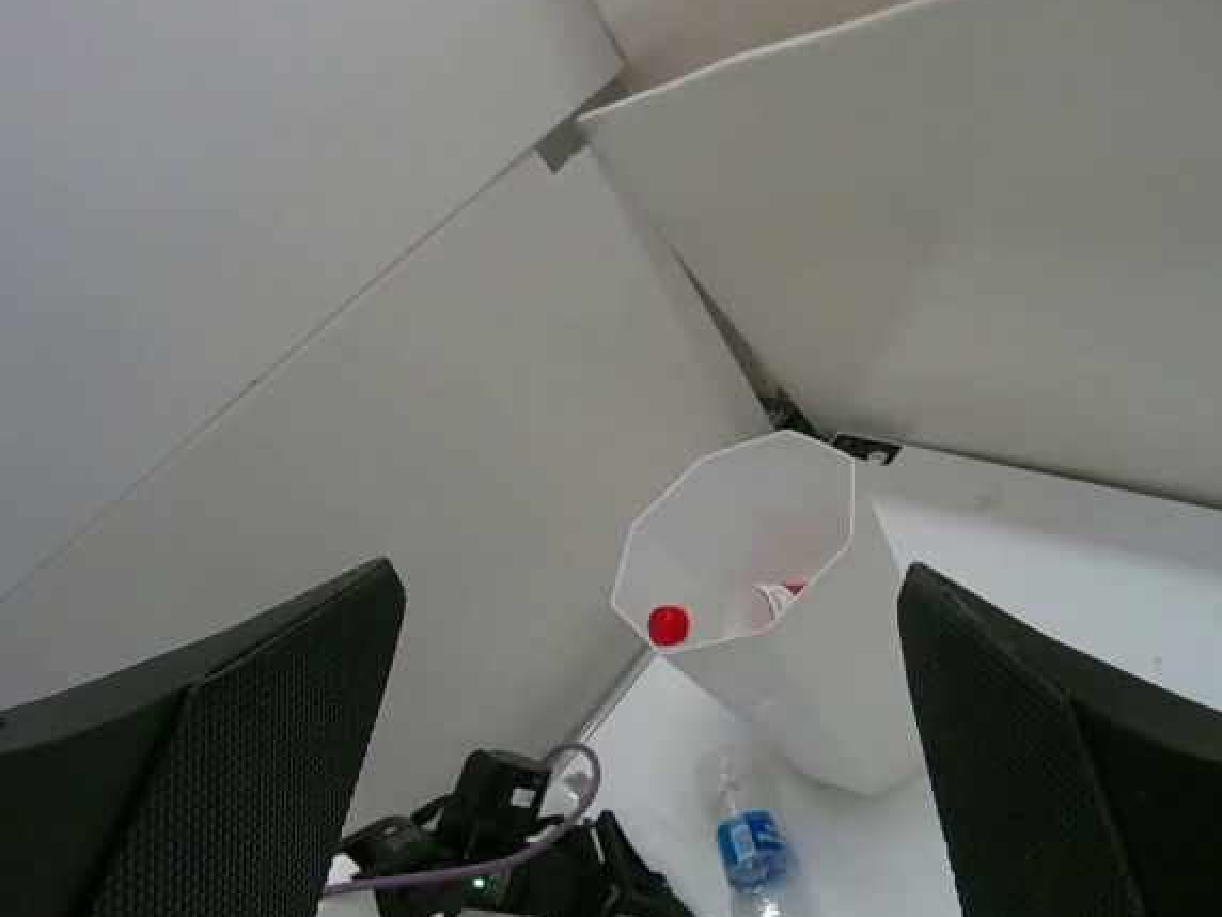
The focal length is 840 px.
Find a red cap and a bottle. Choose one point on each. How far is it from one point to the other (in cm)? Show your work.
Red cap: at (667, 625), depth ≈ 64.7 cm
Bottle: at (772, 905), depth ≈ 71.7 cm
Offset across the image ≈ 27.0 cm
Depth offset = 71.7 - 64.7 = 7.0 cm
Distance = sqrt(offset across the image^2 + depth offset^2) = sqrt(27.0^2 + 7.0^2) = 27.9 cm
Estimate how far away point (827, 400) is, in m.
1.098
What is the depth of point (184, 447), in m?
0.736
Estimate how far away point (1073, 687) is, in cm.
9.0
